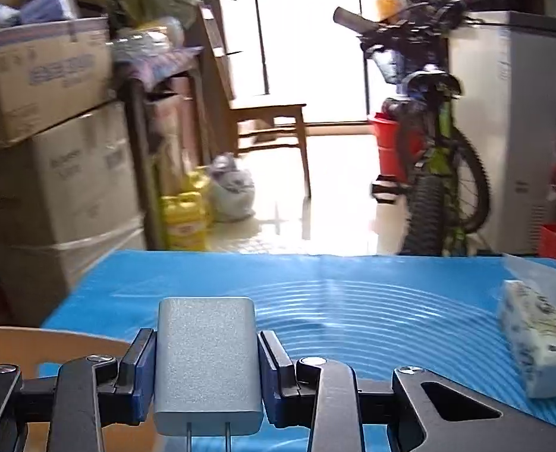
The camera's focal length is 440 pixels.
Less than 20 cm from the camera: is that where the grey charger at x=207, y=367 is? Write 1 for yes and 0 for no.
1
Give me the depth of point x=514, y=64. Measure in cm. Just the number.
118.5
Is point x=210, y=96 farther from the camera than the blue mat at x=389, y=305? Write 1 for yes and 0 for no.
1
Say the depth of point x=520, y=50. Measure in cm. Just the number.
116.1
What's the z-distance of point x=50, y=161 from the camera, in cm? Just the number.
85.8
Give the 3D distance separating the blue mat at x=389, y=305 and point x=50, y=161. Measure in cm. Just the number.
74.4
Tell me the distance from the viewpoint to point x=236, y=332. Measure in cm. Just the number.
12.5
